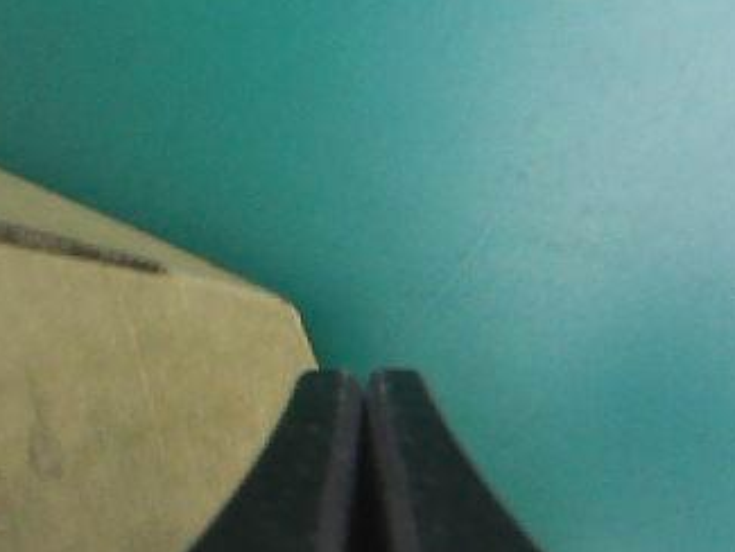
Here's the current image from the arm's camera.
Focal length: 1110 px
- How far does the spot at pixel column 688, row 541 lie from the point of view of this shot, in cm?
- 26.5 centimetres.
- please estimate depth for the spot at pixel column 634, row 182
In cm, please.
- 27.0 centimetres.
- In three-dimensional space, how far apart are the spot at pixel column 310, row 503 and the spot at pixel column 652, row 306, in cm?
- 19.0 centimetres.
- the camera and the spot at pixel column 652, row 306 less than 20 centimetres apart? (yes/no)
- No.
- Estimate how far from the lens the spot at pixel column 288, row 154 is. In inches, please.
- 11.6 inches.
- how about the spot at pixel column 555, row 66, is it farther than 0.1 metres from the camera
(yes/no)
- Yes.
